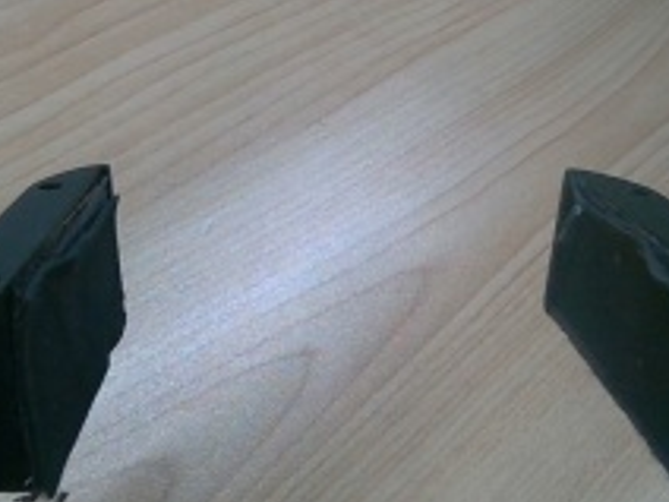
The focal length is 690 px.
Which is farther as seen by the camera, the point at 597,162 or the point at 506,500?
the point at 597,162

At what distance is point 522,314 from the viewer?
17.9 cm

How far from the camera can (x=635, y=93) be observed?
238 mm

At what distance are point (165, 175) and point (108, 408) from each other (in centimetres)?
6.4

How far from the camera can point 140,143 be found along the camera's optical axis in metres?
0.182

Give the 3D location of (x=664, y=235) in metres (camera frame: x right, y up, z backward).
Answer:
(0.041, 0.002, -0.087)

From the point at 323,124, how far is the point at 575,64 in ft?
0.324

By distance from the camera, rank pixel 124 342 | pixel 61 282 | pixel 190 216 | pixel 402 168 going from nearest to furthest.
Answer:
1. pixel 61 282
2. pixel 124 342
3. pixel 190 216
4. pixel 402 168

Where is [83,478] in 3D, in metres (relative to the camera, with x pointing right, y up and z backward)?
(-0.050, -0.045, -0.136)

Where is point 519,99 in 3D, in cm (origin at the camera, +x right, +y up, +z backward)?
(5.9, 4.9, -22.3)

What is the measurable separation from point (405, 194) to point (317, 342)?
0.174ft

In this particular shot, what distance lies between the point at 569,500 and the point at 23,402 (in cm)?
12.4

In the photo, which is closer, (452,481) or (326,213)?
(452,481)

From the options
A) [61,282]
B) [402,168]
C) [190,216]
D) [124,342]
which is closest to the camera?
[61,282]

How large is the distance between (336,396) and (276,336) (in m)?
0.020

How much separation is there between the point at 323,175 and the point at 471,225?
43mm

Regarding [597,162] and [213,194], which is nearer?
[213,194]

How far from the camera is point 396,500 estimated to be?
0.147 metres

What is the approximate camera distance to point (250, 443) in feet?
0.481

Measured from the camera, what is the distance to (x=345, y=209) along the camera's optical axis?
0.185 m

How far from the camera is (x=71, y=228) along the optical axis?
8.9 centimetres

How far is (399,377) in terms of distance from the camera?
162 mm

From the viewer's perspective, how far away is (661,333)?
84 mm
